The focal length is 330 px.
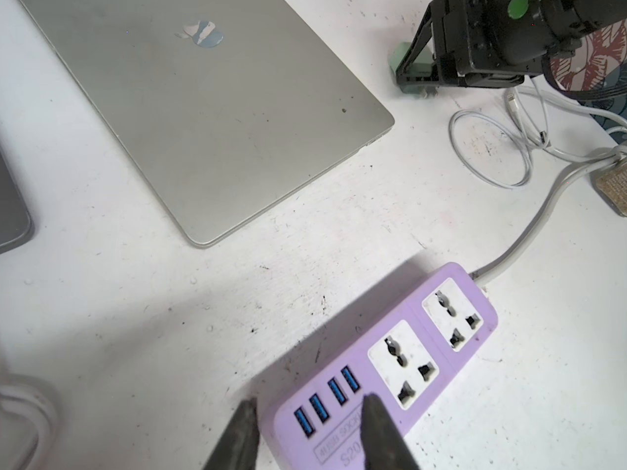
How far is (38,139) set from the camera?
20.5cm

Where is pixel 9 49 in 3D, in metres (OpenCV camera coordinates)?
(-0.214, -0.122, 0.224)

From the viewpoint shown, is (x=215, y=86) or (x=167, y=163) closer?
(x=167, y=163)

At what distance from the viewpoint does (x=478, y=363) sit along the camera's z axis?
0.239 meters

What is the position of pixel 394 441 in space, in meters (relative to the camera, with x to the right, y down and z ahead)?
(0.018, 0.044, 0.077)

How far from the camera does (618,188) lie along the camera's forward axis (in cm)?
35.8

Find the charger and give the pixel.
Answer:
(401,58)

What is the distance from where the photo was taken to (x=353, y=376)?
0.584ft

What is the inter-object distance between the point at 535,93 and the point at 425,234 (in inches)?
11.54

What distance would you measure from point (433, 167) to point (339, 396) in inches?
8.55

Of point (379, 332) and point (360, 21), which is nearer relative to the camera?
point (379, 332)

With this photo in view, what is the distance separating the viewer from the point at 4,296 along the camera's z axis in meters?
0.168

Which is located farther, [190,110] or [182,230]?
[190,110]

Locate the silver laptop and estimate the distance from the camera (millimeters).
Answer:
(193,76), 250 millimeters

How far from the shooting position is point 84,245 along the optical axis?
18.9cm

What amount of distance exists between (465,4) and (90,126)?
0.890ft

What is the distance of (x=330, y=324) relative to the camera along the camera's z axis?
21.7 centimetres

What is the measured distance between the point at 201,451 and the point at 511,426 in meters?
0.197

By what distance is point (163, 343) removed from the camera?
0.182 meters
